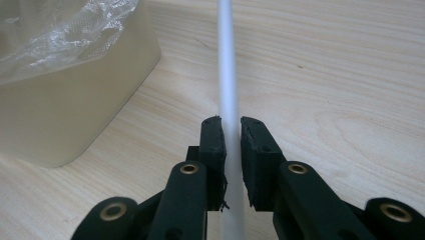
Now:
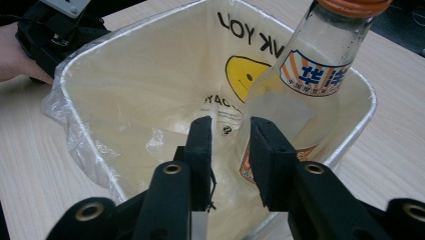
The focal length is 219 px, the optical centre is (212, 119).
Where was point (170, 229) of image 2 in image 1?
on the gripper
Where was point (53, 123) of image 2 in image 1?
out of view
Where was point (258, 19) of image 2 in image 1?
out of view
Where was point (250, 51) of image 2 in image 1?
out of view
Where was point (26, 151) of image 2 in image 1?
out of view
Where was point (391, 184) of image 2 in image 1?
[276, 20]
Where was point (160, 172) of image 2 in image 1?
on the gripper
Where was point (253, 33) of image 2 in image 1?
out of view
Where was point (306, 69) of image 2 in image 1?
out of view
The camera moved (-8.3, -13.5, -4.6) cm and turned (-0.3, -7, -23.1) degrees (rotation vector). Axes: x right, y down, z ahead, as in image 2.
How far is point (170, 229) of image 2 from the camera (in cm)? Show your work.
In image 1: it moves with the camera, so can't triangulate
Estimated depth ~ 4.8 cm
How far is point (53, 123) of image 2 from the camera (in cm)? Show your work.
In image 1: out of view, so can't triangulate
Estimated depth ~ 28.7 cm
